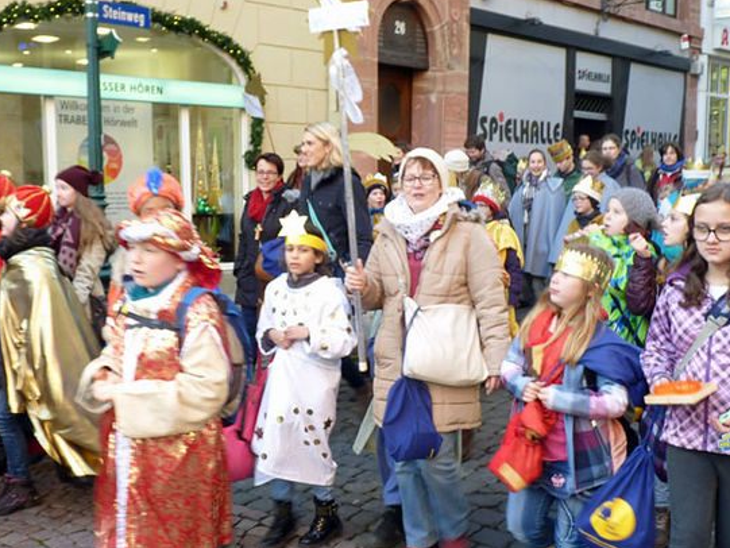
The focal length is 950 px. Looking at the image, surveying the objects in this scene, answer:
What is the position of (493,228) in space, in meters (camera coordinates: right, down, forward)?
(0.90, -0.31, 6.74)

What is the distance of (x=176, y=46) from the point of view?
12309mm

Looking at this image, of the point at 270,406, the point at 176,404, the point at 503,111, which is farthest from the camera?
the point at 503,111

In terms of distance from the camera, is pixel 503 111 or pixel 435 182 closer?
pixel 435 182

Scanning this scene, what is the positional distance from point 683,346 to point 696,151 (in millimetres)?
20695

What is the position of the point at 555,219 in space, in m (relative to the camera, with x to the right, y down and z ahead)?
(2.16, -0.62, 10.95)

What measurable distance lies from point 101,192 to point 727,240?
518 cm

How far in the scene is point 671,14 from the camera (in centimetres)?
2139

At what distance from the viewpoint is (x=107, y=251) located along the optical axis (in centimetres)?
554

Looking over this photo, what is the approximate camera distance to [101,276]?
5.55m

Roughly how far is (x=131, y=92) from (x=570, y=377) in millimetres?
9306

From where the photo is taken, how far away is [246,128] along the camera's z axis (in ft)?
42.3

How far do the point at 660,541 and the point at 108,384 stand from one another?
2902 mm

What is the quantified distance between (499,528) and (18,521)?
2.49 m

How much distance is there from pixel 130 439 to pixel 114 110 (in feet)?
30.8

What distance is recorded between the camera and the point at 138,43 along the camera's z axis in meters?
12.0

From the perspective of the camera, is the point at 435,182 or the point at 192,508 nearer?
the point at 192,508

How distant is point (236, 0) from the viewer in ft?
41.3

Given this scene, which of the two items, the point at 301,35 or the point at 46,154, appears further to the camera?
the point at 301,35

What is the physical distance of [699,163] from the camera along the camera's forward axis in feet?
45.4

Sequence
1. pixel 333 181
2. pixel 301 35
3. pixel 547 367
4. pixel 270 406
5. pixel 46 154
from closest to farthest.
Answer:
pixel 547 367 < pixel 270 406 < pixel 333 181 < pixel 46 154 < pixel 301 35

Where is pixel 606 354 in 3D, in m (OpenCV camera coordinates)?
(0.92, 0.31, 3.68)

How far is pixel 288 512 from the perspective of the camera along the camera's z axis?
4625mm
